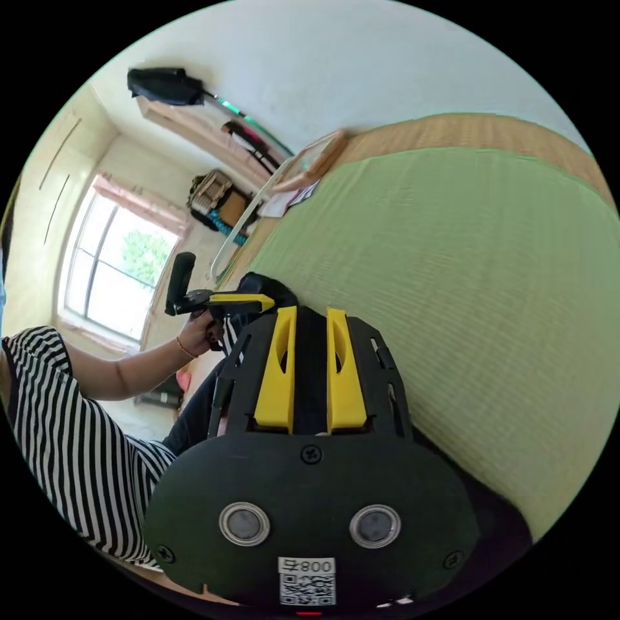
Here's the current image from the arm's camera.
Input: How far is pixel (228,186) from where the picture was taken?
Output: Approximately 2162 mm.
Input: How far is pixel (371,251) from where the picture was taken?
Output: Approximately 397 mm.
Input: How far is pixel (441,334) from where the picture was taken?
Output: Approximately 240 mm.
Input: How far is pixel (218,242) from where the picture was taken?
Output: Approximately 3231 mm.
